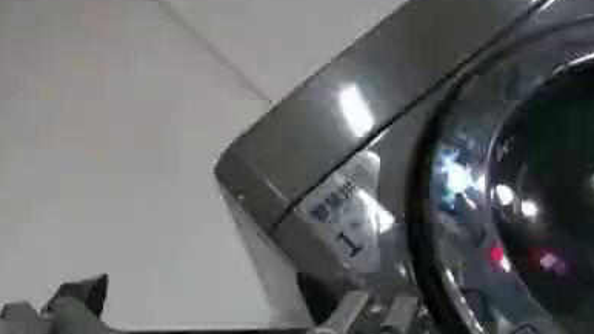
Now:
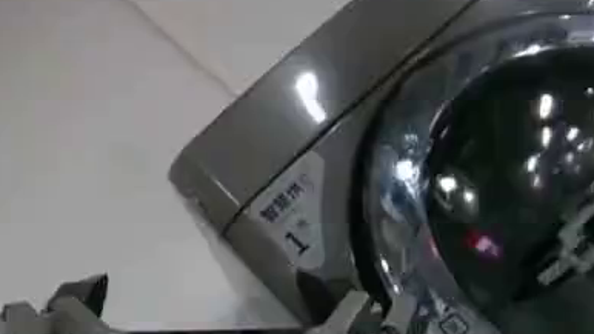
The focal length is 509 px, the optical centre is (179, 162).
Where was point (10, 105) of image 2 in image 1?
[49, 108]
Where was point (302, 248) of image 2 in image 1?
[354, 250]
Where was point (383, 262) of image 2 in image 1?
[445, 266]
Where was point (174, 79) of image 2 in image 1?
[214, 87]
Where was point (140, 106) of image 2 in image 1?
[179, 114]
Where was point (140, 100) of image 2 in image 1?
[179, 108]
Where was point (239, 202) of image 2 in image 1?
[287, 200]
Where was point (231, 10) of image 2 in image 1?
[274, 20]
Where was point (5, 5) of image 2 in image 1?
[49, 11]
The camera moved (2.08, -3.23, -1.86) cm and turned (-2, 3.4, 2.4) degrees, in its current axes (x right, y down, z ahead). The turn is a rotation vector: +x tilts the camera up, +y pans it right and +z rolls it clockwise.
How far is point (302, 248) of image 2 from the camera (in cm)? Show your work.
Same point in image 1: (354, 250)
Lens distortion: small
Corrected for the turn = (354, 250) rotated by (2, -3.4, -2.4) degrees = (323, 224)
Disparity in y = 224 - 248 = -24 px
Pixels from centre = 224 - 162 = 62 px
Depth = (focal length * move down - pixels from centre * move ahead) / disparity = (509 * (-3.23) - 62 * (-1.86)) / (-24) = (-1644.07 - (-115.32)) / (-24) = -1528.75 / (-24) = 63.7 cm
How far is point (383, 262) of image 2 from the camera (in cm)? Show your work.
Same point in image 1: (445, 266)
Lens distortion: small
Corrected for the turn = (445, 266) rotated by (2, -3.4, -2.4) degrees = (410, 235)
Disparity in x = 410 - 383 = 27 px
Pixels from centre = 410 - 179 = 231 px
Depth = (focal length * move right - pixels from centre * move ahead) / disparity = (509 * 2.08 - 231 * (-1.86)) / 27 = (1058.72 - (-429.66)) / 27 = 1488.38 / 27 = 55.1 cm
